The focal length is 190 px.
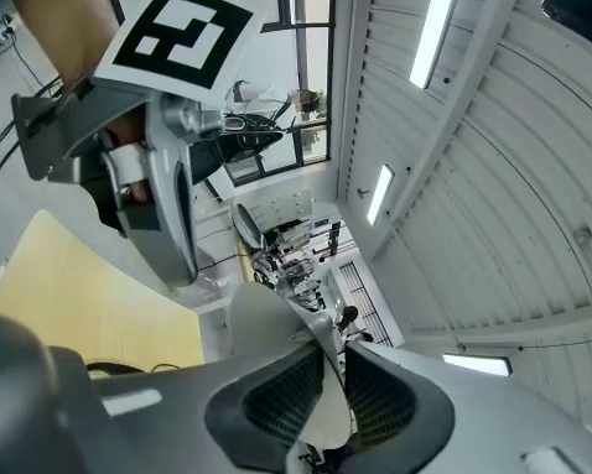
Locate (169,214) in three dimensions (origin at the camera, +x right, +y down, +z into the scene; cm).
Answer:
(-8.0, -1.5, 11.3)

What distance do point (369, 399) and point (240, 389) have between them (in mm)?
66

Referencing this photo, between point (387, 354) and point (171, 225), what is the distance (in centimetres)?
14.3

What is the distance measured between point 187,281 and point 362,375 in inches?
5.51

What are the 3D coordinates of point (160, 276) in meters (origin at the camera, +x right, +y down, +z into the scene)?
(-0.105, 0.028, 0.133)

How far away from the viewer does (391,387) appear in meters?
0.056

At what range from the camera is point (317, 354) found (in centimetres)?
9.1

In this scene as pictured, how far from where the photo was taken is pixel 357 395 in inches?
3.24

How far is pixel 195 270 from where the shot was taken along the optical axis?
0.470 ft

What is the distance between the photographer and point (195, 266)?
0.474ft

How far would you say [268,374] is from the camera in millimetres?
65

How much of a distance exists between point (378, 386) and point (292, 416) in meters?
0.048

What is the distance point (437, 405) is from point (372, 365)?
0.036 metres

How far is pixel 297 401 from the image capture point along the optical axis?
79 mm

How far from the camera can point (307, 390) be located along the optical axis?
8.6cm

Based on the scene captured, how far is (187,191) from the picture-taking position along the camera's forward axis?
145mm

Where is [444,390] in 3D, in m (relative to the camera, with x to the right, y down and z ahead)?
(0.048, 0.053, 0.040)
